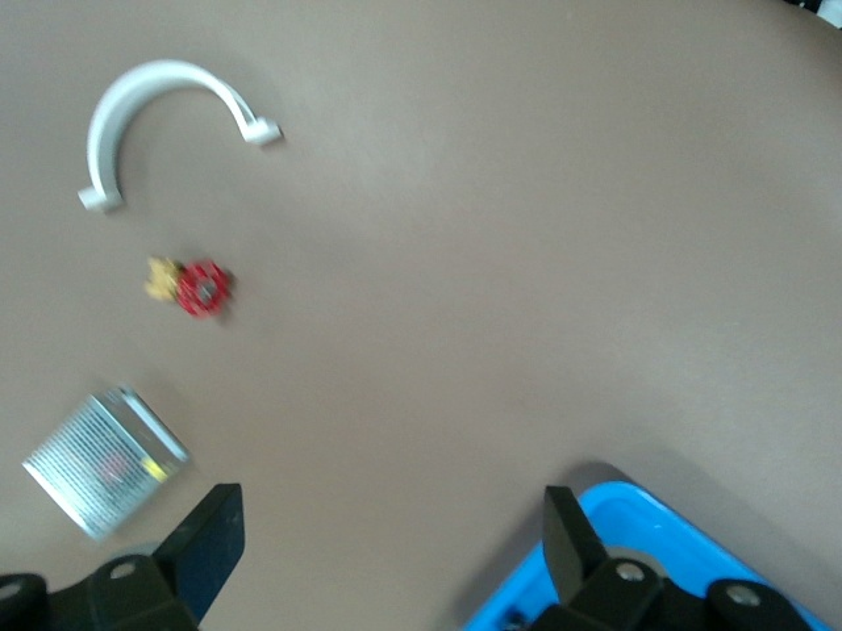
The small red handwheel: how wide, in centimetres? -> Close to 4.9 cm.
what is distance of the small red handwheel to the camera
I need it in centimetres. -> The camera is 45.6 cm from the small red handwheel.
